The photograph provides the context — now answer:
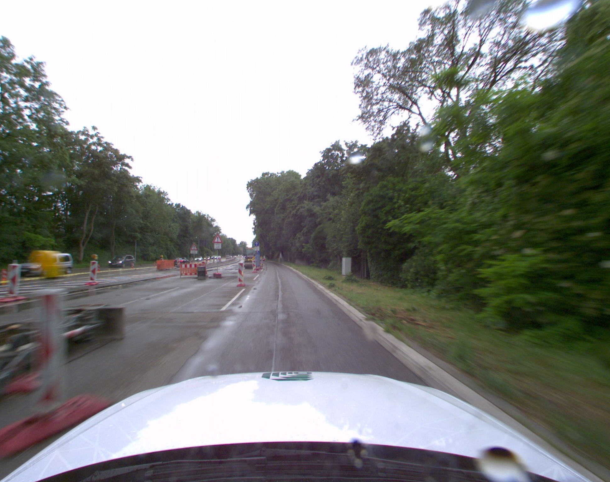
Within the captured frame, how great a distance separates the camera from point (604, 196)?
16.3 ft

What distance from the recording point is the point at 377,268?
54.3ft

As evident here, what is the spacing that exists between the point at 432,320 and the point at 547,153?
3.73m

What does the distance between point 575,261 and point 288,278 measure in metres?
17.2

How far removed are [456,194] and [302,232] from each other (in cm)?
3156

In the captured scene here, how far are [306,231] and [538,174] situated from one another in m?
38.3

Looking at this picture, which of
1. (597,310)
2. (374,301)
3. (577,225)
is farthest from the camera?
(374,301)

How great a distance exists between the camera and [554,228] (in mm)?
5395

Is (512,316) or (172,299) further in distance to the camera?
(172,299)

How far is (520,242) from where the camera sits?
6.04m

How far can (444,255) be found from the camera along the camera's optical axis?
28.5 ft

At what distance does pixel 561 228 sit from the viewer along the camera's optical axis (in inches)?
212

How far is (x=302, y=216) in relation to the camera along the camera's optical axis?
4971 cm

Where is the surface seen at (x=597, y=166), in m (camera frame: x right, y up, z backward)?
(4.86, 1.21, -5.59)

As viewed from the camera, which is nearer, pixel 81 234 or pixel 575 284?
pixel 575 284

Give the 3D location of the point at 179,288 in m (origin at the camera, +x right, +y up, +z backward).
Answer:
(-6.02, -2.27, -14.12)

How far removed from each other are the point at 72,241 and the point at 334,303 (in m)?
42.8

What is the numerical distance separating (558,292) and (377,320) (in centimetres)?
303

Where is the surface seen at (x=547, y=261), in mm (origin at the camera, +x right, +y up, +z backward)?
(4017, -356, -5421)

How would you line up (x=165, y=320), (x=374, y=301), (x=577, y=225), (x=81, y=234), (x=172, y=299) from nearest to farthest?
(x=577, y=225) → (x=165, y=320) → (x=374, y=301) → (x=172, y=299) → (x=81, y=234)

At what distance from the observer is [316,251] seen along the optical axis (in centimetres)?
3569

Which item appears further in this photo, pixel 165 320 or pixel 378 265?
pixel 378 265

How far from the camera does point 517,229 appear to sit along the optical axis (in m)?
6.31
